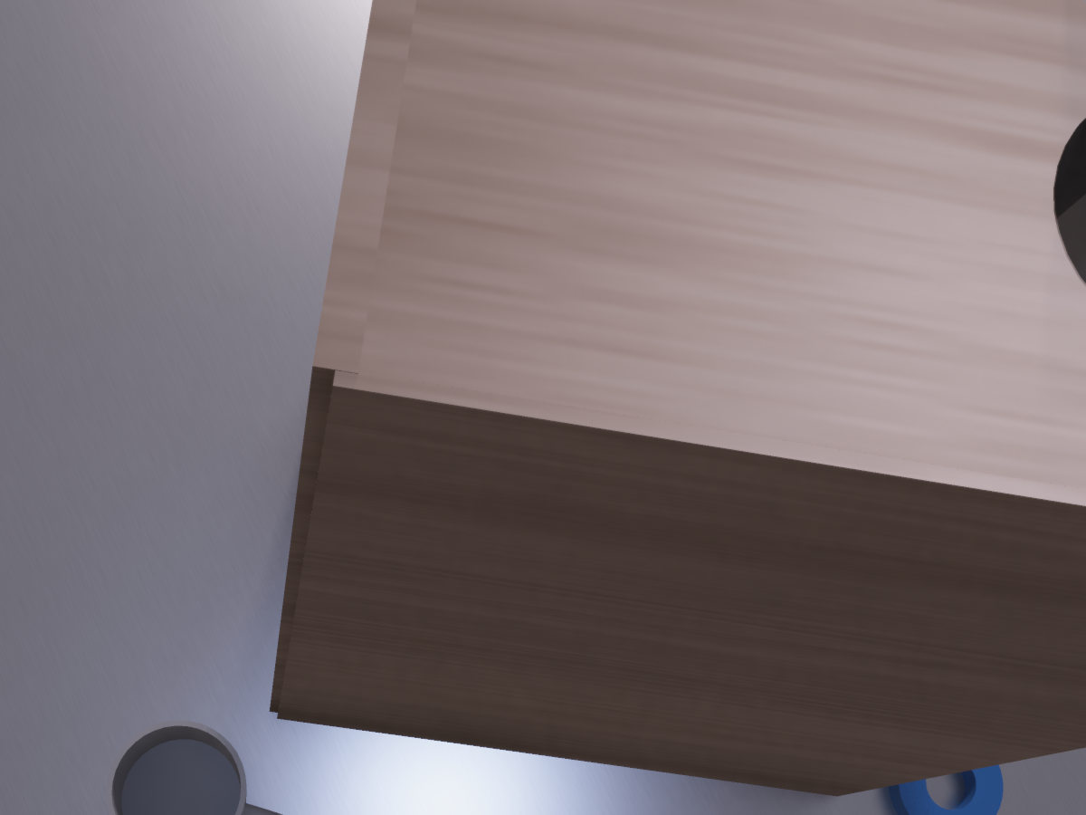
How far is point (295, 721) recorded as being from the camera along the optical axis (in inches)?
43.09

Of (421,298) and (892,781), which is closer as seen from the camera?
(421,298)

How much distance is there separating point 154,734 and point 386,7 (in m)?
0.673

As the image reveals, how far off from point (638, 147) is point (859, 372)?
2.86 inches

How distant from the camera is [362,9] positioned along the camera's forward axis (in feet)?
4.007

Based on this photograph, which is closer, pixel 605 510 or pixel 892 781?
pixel 605 510

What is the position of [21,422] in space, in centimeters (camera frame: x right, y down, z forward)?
(-31.4, 0.9, 111.6)

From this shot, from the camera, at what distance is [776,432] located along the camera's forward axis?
0.416m

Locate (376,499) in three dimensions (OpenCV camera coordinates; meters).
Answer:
(-0.045, 0.025, 0.504)

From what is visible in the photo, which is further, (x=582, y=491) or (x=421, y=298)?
(x=582, y=491)

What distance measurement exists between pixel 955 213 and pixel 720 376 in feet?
0.236

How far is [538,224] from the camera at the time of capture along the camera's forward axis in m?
0.420

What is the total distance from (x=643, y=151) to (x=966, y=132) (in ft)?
0.261

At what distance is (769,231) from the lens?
1.405ft

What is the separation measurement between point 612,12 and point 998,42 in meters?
0.096

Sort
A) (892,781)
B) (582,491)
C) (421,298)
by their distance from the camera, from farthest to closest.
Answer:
(892,781), (582,491), (421,298)

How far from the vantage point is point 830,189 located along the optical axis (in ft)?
1.422

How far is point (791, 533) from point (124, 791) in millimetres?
684

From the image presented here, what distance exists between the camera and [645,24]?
0.437 meters

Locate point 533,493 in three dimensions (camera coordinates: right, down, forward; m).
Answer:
(-0.002, 0.022, 0.476)

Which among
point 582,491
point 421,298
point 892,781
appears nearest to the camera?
point 421,298

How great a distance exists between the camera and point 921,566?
502mm

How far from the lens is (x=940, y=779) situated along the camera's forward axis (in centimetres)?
114.6
